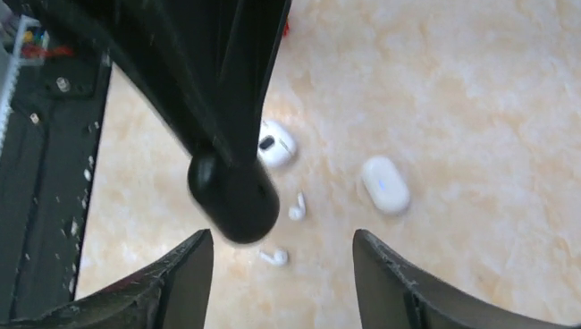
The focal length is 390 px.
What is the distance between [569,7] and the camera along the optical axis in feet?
1.627

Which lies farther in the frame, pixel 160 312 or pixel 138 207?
pixel 138 207

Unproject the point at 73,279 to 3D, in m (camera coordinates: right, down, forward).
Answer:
(-0.239, 0.126, 0.418)

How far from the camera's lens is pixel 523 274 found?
40.1 centimetres

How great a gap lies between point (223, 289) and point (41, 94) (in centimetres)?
33.1

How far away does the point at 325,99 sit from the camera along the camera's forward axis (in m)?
0.471

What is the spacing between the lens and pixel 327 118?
0.464 m

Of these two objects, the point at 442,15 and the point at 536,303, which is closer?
the point at 536,303

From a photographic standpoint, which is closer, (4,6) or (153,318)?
(153,318)

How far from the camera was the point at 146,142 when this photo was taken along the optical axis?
0.464m

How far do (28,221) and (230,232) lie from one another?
1.196 ft

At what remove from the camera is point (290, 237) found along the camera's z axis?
423 millimetres

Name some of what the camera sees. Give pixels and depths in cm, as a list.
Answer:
- shut white case (385, 184): 41.3 cm

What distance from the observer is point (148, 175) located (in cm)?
45.1

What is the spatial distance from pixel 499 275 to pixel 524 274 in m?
0.027

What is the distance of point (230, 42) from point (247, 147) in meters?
0.044

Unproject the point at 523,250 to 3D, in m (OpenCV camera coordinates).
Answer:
(0.252, 0.093, 0.408)

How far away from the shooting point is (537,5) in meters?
0.499
